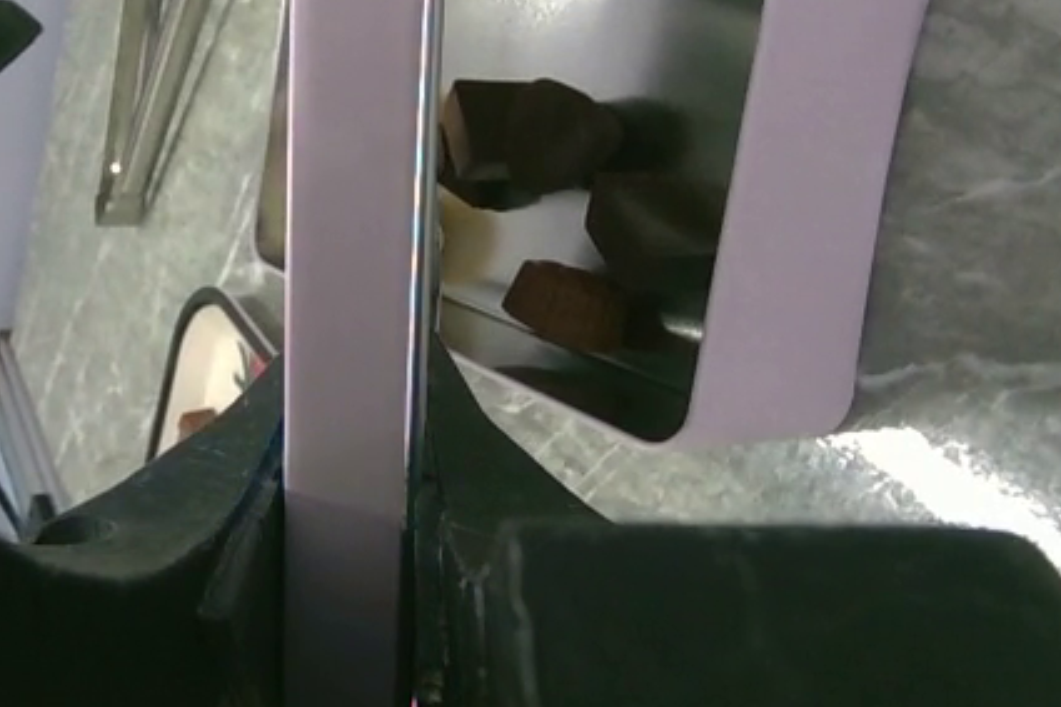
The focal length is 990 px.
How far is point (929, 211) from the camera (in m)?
0.19
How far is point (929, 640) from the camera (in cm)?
3.1
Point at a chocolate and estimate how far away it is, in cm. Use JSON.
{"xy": [565, 306], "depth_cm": 24.2}
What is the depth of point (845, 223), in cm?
18.5
